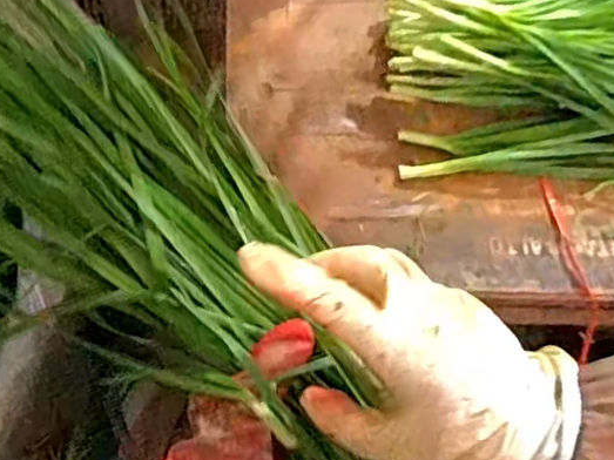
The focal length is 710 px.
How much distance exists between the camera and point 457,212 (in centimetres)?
56.6

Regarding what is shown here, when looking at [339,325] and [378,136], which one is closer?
[339,325]

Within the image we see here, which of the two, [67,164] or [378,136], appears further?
[378,136]

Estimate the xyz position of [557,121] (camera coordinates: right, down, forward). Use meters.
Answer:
(0.185, -0.081, 0.583)

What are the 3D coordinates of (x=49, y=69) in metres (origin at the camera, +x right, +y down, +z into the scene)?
(-0.161, -0.101, 0.430)

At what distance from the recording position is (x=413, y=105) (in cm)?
59.7

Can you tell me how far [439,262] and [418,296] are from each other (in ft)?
0.805

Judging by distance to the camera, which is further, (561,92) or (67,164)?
(561,92)

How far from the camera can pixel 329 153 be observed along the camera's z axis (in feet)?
1.857

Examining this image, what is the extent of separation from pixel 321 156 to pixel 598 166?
21.2cm

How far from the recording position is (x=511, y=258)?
0.568 metres

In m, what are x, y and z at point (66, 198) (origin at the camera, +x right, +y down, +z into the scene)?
(-0.131, -0.017, 0.374)

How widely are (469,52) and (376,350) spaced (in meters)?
0.305

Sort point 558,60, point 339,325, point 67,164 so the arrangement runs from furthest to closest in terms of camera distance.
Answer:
1. point 558,60
2. point 67,164
3. point 339,325

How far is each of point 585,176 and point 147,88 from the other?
1.165ft

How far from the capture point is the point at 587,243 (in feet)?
1.908

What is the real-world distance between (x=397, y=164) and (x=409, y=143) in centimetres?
2.0

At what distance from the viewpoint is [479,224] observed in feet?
1.866

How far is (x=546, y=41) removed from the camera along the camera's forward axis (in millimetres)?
534

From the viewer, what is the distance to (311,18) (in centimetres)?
59.0

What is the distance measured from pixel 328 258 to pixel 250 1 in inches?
13.45

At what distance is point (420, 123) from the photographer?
59.8 centimetres

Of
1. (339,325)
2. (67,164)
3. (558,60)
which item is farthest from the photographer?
(558,60)
